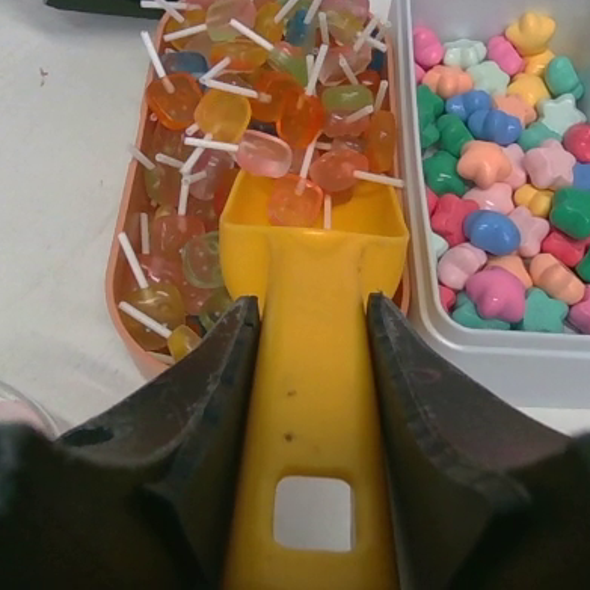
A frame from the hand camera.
<question>Tell me if the pink sweet @ (x=495, y=288) would slide into a 10mm opening without touching the sides.</question>
<answer>no</answer>
<question>Between the orange tray @ (x=118, y=284) and the pink sweet @ (x=495, y=288), what's the distance?</question>
<answer>136mm</answer>
<question>Distance of the orange tray from the lens?</question>
<answer>215mm</answer>
